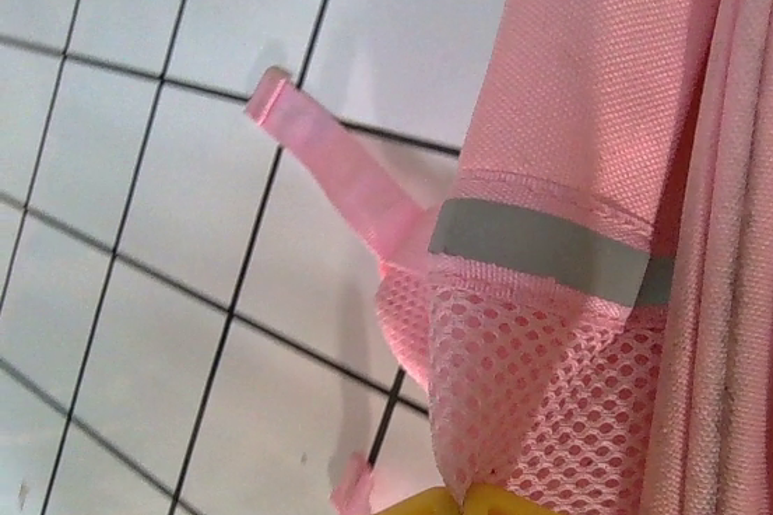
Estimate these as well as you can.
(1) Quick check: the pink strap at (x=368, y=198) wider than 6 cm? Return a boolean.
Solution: false
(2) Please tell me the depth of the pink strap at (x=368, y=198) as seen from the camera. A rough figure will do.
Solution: 23 cm
